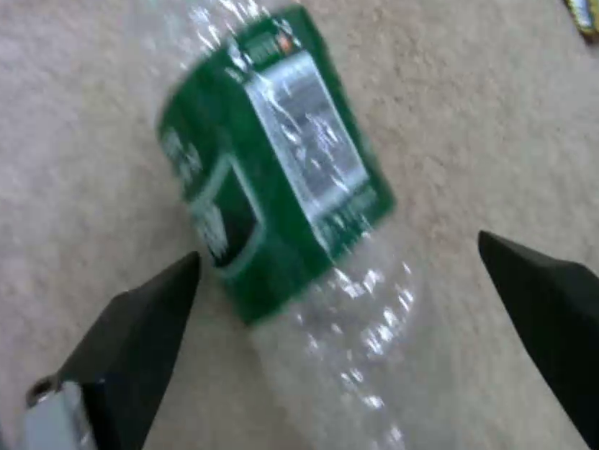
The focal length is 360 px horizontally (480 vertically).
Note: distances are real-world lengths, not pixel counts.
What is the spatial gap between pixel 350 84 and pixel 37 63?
0.14 metres

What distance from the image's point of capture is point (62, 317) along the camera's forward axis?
11.8 centimetres

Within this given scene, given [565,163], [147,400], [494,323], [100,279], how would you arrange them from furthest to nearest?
1. [565,163]
2. [494,323]
3. [100,279]
4. [147,400]

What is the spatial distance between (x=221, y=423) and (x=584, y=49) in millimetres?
332

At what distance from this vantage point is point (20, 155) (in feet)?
0.42

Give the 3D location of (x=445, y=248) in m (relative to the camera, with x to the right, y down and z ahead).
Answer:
(0.072, 0.009, 0.173)

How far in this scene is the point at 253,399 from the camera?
0.13 metres

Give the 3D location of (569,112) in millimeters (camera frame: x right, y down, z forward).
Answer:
(189, -59, 238)

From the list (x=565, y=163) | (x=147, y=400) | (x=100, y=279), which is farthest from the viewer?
(x=565, y=163)

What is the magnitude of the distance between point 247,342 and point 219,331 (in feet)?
0.03

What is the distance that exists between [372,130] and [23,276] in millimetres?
151

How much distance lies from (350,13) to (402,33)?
34mm

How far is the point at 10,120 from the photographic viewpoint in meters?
0.13

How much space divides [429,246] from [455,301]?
2.2 centimetres

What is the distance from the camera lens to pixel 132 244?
0.13 meters

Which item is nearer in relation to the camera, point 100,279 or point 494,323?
point 100,279

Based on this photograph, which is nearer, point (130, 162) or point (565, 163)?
point (130, 162)

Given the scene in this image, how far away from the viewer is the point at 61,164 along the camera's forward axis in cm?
13.2

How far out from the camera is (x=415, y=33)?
0.703ft

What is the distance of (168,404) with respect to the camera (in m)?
0.12

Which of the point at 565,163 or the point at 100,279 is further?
the point at 565,163

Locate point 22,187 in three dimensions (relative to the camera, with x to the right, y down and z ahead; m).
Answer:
(-0.096, -0.010, 0.126)

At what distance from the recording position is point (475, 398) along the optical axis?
6.01 inches
